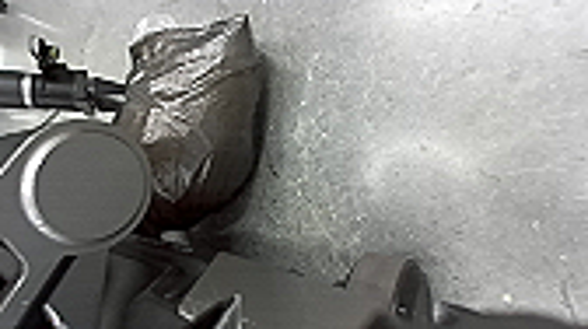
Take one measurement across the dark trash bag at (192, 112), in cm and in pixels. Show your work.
Actual size: about 28.6 cm
Edges: (179, 31), (209, 210)
Apparent size = sqrt((209 - 179)^2 + (210 - 31)^2) = 181 px
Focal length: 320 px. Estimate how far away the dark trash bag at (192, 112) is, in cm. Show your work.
Depth = focal length * actual size / apparent size = 320 * 28.6 / 181 = 50.6 cm
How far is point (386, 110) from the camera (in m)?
0.440
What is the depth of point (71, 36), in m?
1.057
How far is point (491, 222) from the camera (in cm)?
36.5
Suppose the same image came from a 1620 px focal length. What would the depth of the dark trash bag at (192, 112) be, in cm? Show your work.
Depth = focal length * actual size / apparent size = 1620 * 28.6 / 181 = 256.0 cm
